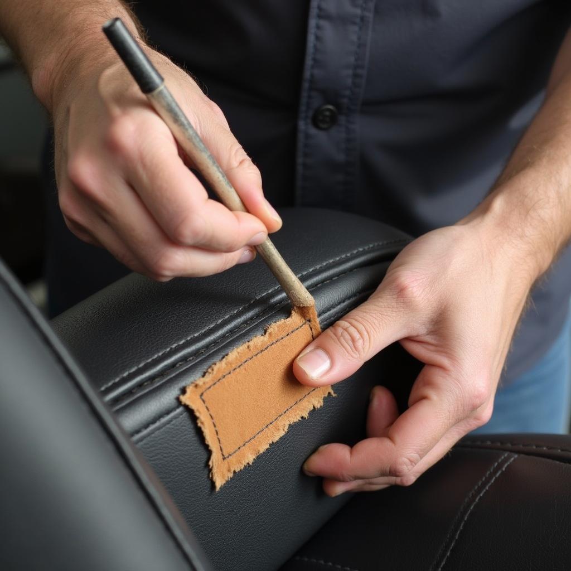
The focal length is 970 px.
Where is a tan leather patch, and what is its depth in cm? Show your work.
Location: (254, 395)
Edge pixels: (211, 475), (314, 309)
Size in pixels = sqrt((314 - 211)**2 + (475 - 309)**2) = 195 px
True size ~ 10.7 cm
Distance from the camera = focal length * true size / size in pixels = 970 * 10.7 / 195 = 53.2 cm
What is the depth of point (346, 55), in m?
0.76
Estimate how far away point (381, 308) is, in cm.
58.2
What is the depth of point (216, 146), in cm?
52.8
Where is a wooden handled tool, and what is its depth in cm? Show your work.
Location: (196, 148)
Edge pixels: (107, 22), (306, 305)
Size in pixels = sqrt((306 - 107)**2 + (305 - 22)**2) = 346 px
True size ~ 17.6 cm
Distance from the camera = focal length * true size / size in pixels = 970 * 17.6 / 346 = 49.3 cm
